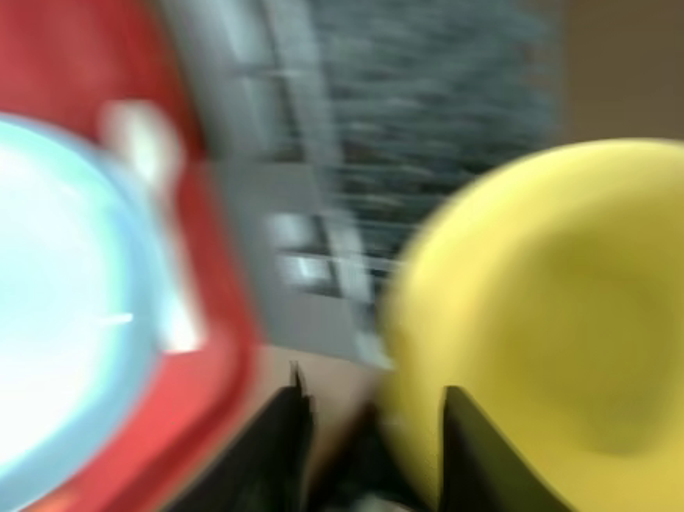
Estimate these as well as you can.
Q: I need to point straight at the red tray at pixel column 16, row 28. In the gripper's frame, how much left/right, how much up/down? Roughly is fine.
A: 7 in to the left, 2 in up
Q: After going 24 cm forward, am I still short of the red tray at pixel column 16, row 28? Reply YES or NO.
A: NO
